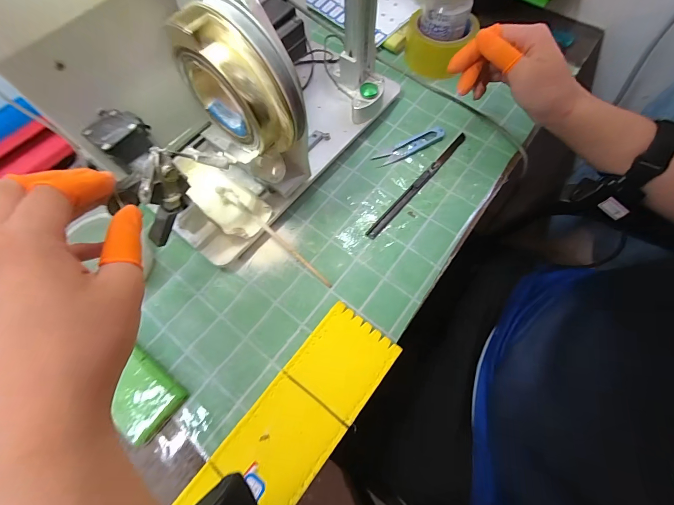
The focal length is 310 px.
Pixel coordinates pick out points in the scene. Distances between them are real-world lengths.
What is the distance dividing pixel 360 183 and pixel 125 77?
27.8 centimetres

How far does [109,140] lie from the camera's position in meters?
0.293

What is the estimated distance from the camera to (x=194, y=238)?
0.337 m

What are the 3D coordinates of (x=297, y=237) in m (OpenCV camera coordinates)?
(-0.047, -0.018, 0.367)

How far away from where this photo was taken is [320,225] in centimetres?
37.3

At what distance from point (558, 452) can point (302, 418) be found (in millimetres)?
207

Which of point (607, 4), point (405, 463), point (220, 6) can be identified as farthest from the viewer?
point (607, 4)

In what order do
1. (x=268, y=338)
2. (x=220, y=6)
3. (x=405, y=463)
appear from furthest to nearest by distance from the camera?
(x=405, y=463), (x=268, y=338), (x=220, y=6)

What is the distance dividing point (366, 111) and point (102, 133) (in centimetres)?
29.1

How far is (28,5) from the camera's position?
8.23 inches

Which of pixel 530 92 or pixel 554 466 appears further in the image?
pixel 530 92

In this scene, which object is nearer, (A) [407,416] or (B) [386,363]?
(B) [386,363]

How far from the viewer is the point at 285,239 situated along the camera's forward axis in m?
0.366

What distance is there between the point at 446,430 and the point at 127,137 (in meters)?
0.477

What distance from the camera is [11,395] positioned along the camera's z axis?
0.135 meters

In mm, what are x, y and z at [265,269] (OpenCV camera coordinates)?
(-82, 20, 352)

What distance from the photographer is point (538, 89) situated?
1.068ft

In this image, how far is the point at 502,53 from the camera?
0.322 metres

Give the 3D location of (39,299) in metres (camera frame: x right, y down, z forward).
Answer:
(-0.137, 0.022, 0.141)

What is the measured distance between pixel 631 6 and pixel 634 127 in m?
0.293

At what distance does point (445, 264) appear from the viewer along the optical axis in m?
0.348

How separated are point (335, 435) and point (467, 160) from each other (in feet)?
1.165

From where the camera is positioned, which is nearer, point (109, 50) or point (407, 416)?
point (109, 50)
